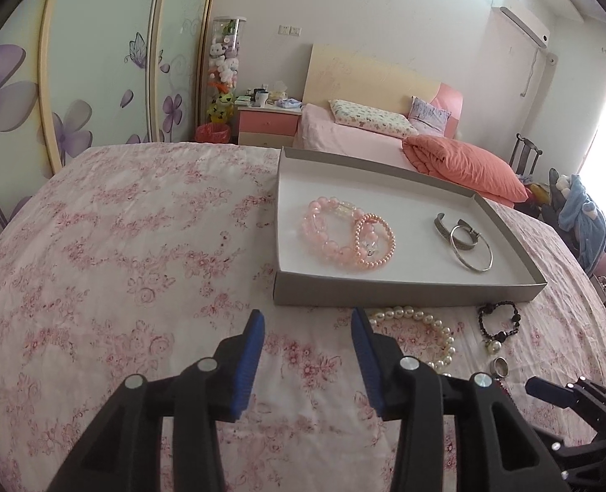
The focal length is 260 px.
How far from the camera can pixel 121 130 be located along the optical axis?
88.3 centimetres

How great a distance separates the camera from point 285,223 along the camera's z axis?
0.794 ft

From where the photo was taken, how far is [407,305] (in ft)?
0.614

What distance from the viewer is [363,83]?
5.753 ft

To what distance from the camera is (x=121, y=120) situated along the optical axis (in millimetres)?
853

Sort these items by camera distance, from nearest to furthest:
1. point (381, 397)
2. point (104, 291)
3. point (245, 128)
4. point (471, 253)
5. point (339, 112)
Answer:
point (381, 397) < point (104, 291) < point (471, 253) < point (339, 112) < point (245, 128)

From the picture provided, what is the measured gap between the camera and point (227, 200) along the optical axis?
258 millimetres

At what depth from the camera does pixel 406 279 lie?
21.6cm

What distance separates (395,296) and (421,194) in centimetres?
23.3

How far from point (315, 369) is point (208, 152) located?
12.75 inches

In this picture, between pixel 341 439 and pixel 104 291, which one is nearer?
pixel 341 439

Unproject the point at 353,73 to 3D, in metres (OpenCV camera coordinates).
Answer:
(0.401, -1.407, 1.699)

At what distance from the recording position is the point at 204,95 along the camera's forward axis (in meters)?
1.714

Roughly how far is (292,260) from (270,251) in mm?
21

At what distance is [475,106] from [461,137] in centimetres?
40.4

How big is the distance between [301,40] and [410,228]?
6.780 feet

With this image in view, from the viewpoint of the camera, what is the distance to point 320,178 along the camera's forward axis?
317 millimetres

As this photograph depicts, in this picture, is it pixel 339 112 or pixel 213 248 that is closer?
pixel 213 248

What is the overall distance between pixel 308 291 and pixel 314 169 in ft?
0.651

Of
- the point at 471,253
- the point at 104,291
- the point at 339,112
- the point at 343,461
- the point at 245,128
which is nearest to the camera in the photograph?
the point at 343,461

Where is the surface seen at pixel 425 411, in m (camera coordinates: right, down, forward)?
(0.033, 0.045, 0.053)

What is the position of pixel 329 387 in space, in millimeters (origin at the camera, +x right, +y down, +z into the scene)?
(16, 86, 137)

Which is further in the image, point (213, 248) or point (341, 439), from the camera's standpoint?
point (213, 248)
